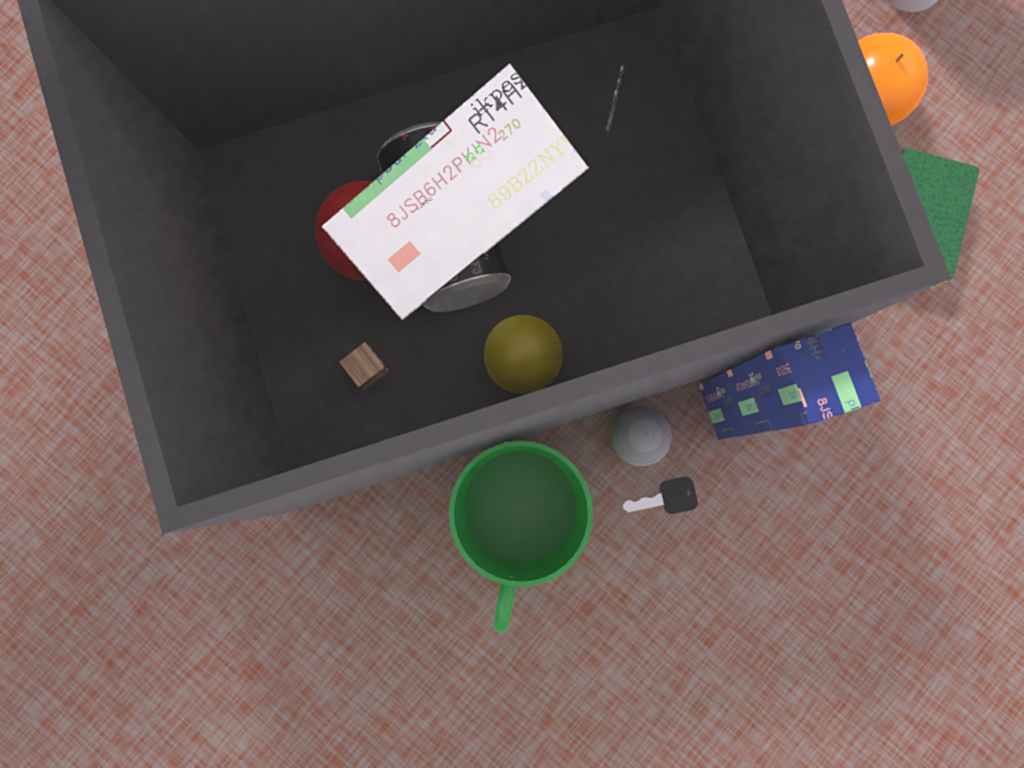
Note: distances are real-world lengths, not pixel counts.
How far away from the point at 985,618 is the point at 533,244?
1.417 feet

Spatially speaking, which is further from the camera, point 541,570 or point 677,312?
point 677,312

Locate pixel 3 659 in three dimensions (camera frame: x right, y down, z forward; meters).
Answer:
(-0.372, 0.201, 0.593)

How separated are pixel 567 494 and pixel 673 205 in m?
0.236

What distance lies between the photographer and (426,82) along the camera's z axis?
637 millimetres

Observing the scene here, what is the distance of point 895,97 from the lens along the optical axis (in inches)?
22.83

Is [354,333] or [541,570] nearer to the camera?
[541,570]

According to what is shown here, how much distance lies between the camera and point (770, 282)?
59.8 cm

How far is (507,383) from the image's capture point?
56.9cm

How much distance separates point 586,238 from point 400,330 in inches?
6.24

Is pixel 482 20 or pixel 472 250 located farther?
pixel 482 20

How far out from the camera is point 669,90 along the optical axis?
25.00 inches

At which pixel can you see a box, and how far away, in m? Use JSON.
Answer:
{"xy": [456, 193], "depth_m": 0.438}

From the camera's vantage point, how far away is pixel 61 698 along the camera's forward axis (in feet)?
1.936

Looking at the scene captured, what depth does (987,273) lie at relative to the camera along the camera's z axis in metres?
0.621

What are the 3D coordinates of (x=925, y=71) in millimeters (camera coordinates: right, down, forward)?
(297, -224, 583)

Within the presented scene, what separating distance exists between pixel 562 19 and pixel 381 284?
296 millimetres

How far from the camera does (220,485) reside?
452 mm
